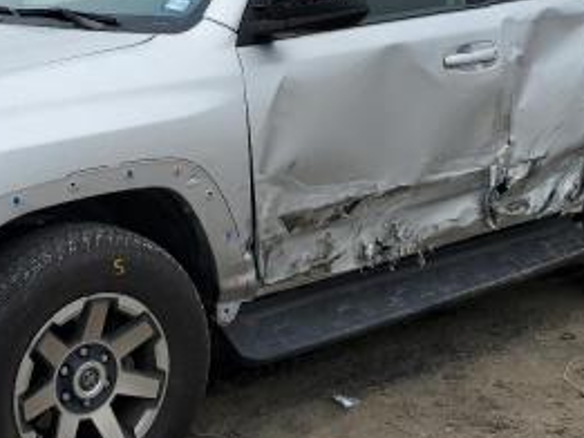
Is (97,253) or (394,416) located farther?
(394,416)

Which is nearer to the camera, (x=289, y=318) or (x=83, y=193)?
(x=83, y=193)

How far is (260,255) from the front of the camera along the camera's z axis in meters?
3.64

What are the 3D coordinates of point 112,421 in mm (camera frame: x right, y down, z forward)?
(-509, 575, 3292)

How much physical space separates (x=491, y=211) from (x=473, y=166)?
0.24 metres

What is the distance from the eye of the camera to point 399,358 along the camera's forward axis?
4582mm

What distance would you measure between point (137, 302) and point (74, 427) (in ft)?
1.27

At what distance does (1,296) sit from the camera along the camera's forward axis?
9.71 ft

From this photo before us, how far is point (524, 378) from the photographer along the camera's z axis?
4.40m

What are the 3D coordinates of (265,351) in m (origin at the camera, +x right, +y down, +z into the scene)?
(-0.09, 0.41, 3.62)

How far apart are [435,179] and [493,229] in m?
0.47

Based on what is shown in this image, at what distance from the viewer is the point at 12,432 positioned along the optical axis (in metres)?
3.04

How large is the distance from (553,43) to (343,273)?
1275 mm

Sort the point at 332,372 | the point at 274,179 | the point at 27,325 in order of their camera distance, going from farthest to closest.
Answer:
the point at 332,372, the point at 274,179, the point at 27,325

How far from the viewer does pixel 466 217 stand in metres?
4.27

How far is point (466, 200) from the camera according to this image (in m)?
4.26

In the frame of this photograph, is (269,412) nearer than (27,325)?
No

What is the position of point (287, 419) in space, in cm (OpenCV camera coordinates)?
(-2, 69, 405)

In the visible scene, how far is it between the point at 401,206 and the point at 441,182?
0.62ft

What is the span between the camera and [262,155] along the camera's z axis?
11.6ft

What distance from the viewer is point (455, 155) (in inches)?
163

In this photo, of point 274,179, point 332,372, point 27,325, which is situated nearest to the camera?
point 27,325

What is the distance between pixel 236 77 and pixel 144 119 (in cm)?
37
